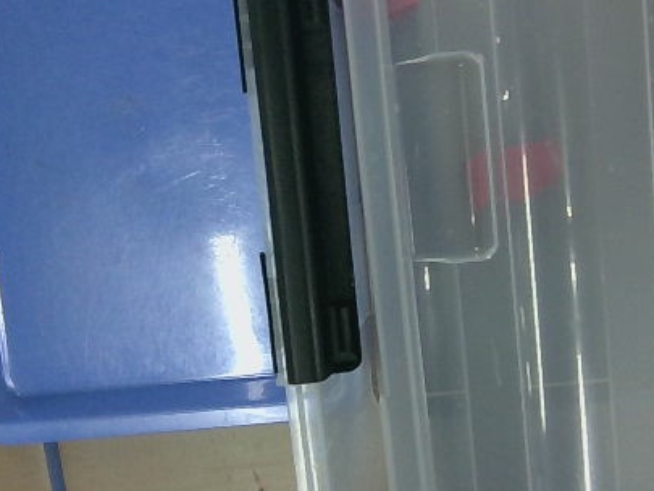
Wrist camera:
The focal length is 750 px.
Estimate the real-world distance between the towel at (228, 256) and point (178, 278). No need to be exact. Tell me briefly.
The camera can't see the towel from here.
